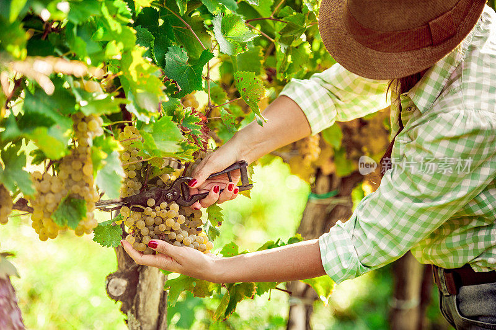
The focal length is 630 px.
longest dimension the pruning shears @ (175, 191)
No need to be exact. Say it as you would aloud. twenty-three centimetres
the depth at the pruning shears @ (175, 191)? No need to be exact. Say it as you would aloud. ninety-six centimetres
